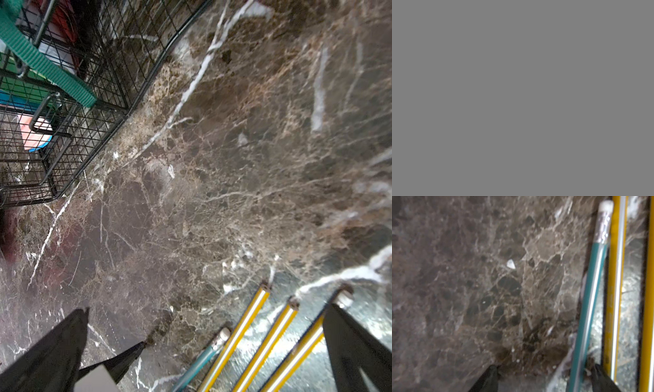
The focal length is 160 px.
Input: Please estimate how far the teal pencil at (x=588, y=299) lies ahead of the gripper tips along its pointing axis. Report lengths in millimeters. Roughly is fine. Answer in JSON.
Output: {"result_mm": 13}
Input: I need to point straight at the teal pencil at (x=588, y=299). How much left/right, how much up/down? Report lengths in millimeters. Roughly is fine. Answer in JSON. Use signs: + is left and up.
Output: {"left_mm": -25, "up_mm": 41}
